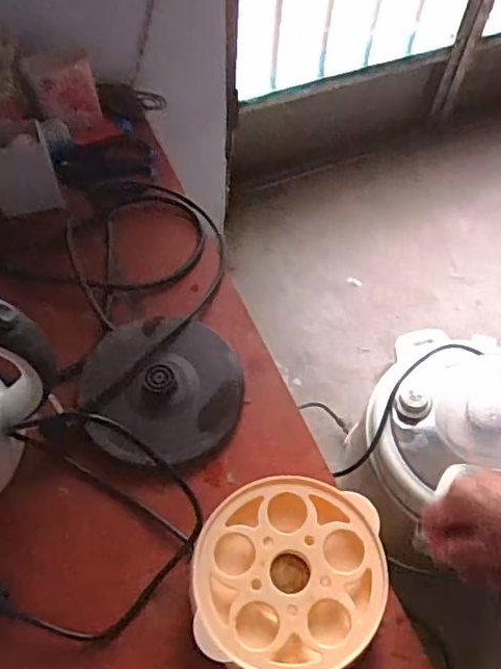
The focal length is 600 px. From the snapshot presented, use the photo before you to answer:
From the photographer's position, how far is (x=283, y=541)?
1.484ft

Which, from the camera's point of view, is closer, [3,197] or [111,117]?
[3,197]

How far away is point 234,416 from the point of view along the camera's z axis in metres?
0.555

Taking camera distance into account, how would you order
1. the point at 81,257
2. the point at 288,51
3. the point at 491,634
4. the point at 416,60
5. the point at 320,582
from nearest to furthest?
the point at 320,582
the point at 81,257
the point at 491,634
the point at 288,51
the point at 416,60

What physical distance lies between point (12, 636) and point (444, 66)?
1.230 m

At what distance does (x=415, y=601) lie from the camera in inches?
34.96

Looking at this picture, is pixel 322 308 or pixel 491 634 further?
pixel 322 308

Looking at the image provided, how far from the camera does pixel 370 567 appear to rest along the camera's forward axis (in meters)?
0.440

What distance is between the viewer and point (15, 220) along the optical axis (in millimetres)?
671

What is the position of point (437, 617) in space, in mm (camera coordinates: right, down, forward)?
(275, 417, 868)

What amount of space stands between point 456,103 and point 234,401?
1031mm

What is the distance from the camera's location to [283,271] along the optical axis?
116.4 centimetres

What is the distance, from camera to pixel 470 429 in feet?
2.257

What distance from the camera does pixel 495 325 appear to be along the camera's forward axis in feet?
3.711

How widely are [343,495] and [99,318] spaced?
0.297 metres

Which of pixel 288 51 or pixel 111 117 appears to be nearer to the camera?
pixel 111 117

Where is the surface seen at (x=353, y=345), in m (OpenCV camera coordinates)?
(0.191, 0.021, 1.104)

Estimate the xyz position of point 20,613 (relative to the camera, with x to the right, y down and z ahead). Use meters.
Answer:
(-0.180, 0.218, 0.470)

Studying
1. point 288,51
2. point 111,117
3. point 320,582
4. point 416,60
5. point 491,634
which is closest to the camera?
point 320,582

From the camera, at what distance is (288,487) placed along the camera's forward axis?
18.54 inches

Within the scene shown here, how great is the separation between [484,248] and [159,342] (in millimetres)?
862

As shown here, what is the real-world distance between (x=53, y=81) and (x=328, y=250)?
638mm

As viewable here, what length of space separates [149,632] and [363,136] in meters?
1.098
